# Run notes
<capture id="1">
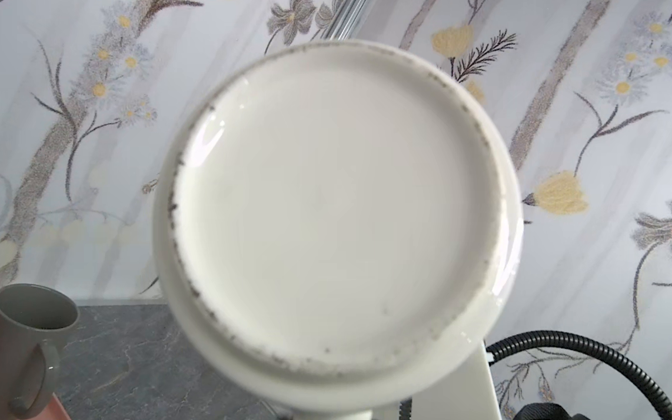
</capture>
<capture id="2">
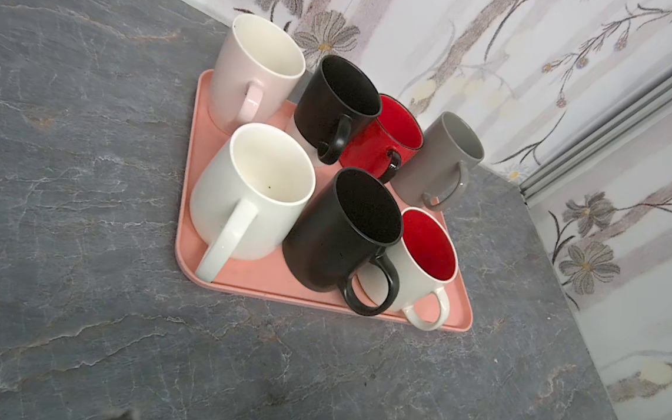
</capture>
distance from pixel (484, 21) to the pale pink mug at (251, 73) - 0.459 metres
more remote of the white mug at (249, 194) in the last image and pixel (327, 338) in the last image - pixel (327, 338) in the last image
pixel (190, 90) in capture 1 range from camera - 0.693 metres
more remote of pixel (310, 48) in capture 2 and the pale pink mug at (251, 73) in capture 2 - pixel (310, 48) in capture 2
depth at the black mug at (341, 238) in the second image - 0.347 metres
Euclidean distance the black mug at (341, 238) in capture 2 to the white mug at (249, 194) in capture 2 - 0.091 metres
